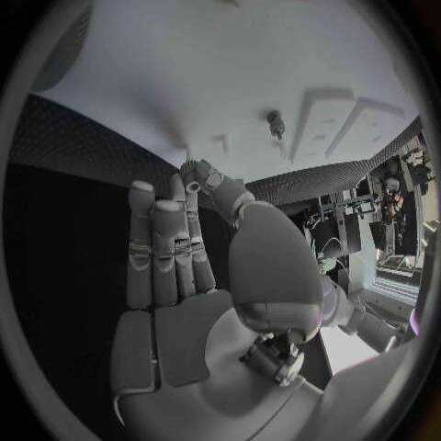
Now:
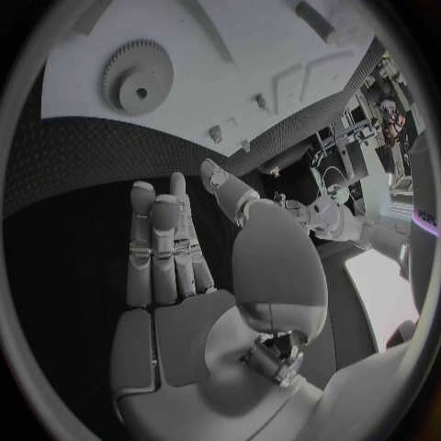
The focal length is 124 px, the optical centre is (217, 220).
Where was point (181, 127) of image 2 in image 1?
[131, 122]
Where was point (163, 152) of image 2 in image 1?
[114, 156]
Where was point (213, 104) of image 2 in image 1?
[188, 95]
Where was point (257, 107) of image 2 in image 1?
[269, 135]
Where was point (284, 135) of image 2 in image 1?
[289, 189]
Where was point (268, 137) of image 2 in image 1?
[271, 185]
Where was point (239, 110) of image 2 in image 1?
[237, 128]
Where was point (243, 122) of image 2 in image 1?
[242, 153]
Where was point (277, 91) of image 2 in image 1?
[305, 120]
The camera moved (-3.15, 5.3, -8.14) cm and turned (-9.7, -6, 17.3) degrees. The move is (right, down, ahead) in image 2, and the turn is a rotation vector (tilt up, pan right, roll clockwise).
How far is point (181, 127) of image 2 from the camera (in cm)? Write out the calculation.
Match in image 1: (131, 122)
Lens distortion: too large to triangulate
Depth by eye ≈ 15.7 cm
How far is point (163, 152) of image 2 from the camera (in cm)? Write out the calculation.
Match in image 1: (114, 156)
Lens distortion: too large to triangulate
Depth by eye ≈ 19.6 cm
